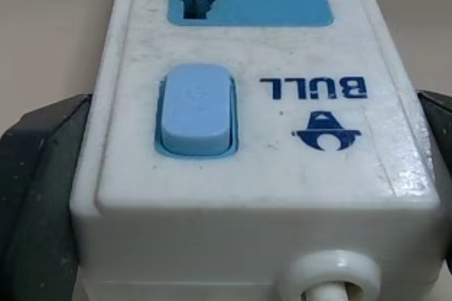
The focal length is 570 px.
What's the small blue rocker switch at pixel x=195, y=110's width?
Somewhere near 1.3cm.
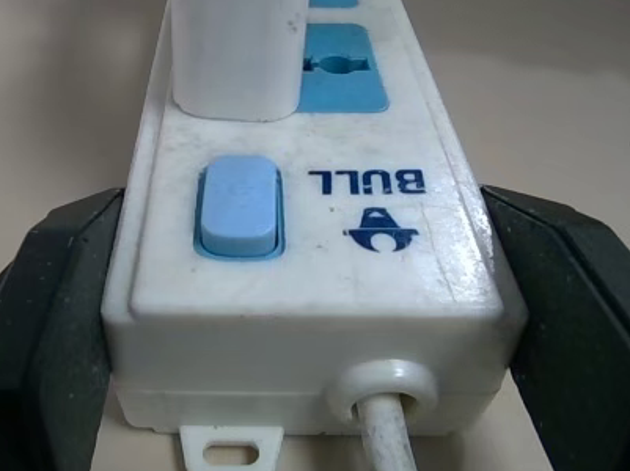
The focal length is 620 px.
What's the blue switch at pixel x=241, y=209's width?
Somewhere near 1.2cm.
